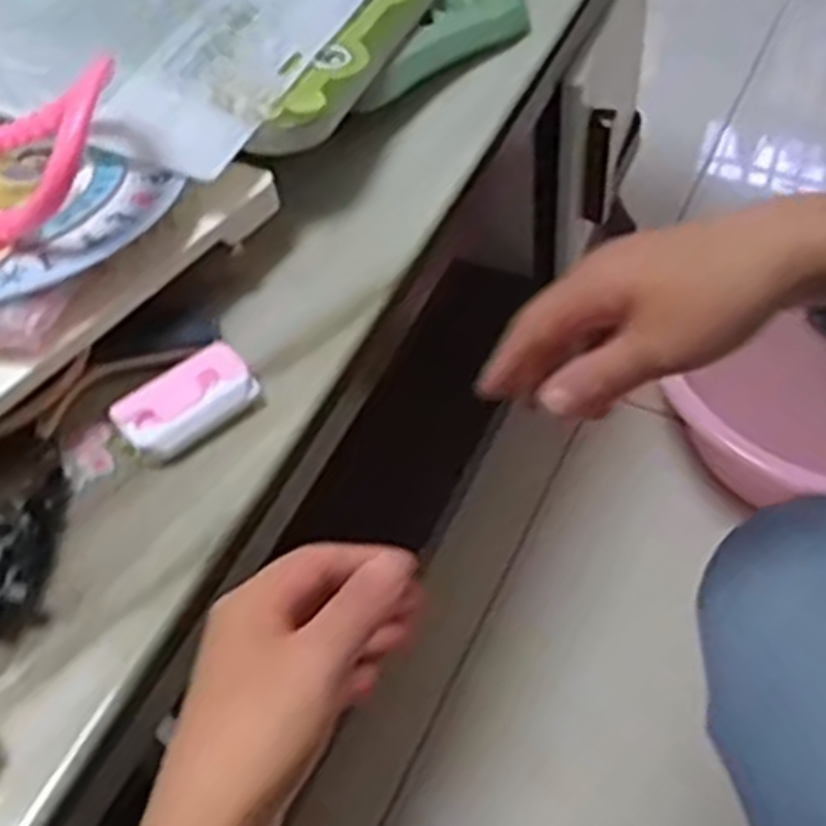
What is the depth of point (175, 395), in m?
0.548
